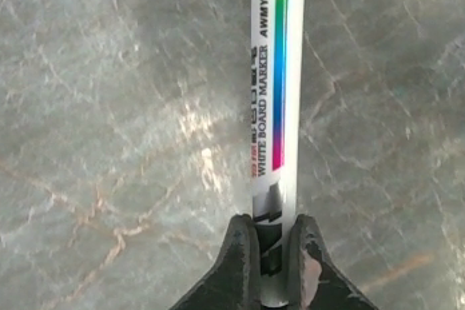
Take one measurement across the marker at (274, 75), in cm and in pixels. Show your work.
True size ≈ 1.0 cm
Endpoints: (251, 75), (299, 76)
Size in pixels = √((299 - 251)² + (76 - 75)²) = 48 px
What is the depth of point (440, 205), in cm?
25.2
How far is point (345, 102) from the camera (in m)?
0.225
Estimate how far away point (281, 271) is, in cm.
11.3
